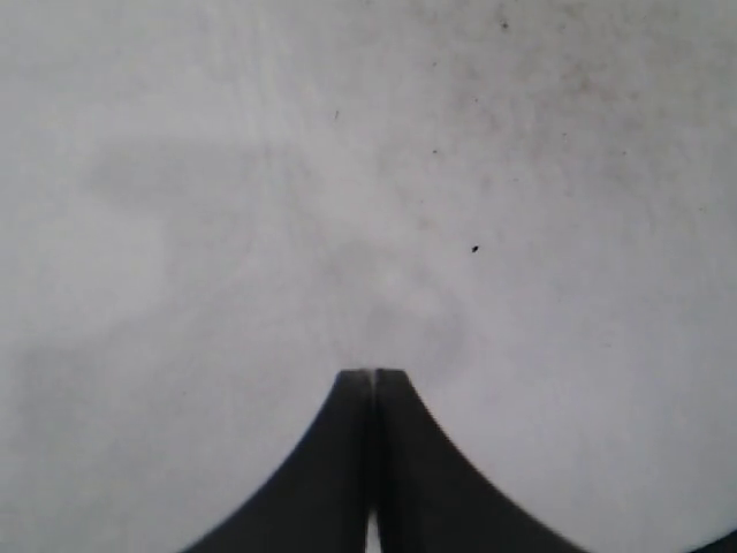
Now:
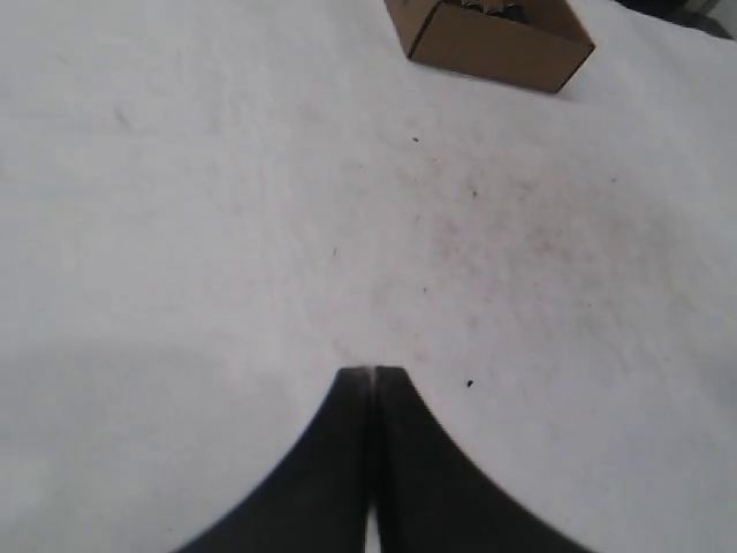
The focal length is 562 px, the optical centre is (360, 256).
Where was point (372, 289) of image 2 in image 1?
[377, 156]
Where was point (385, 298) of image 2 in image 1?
[391, 165]
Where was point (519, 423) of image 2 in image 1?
[525, 287]
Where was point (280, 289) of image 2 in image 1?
[278, 163]
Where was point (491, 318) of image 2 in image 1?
[507, 178]
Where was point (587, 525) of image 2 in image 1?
[582, 380]
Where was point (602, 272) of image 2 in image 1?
[647, 112]
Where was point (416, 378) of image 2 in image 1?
[420, 248]
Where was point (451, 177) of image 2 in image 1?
[478, 7]
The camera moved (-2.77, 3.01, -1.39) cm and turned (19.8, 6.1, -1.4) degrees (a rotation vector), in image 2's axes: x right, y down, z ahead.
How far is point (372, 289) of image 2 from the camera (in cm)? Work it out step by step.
Match in image 1: (377, 156)
Lens distortion: small
With the camera's turn undone = (377, 156) rotated by (-19.8, -6.1, 1.4) degrees = (317, 352)
Parallax in y = 352 - 289 = 63 px
Pixels from centre = 352 - 256 = 96 px
Depth = (focal length * move down - pixels from centre * move ahead) / parallax = (562 * 3.01 - 96 * (-1.39)) / 63 = (1691.62 - (-133.44)) / 63 = 1825.06 / 63 = 29.0 cm
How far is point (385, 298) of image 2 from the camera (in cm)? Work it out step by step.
Match in image 1: (391, 165)
Lens distortion: small
With the camera's turn undone = (391, 165) rotated by (-19.8, -6.1, 1.4) degrees = (330, 361)
Parallax in y = 361 - 298 = 63 px
Pixels from centre = 361 - 256 = 105 px
Depth = (focal length * move down - pixels from centre * move ahead) / parallax = (562 * 3.01 - 105 * (-1.39)) / 63 = (1691.62 - (-145.95)) / 63 = 1837.57 / 63 = 29.2 cm
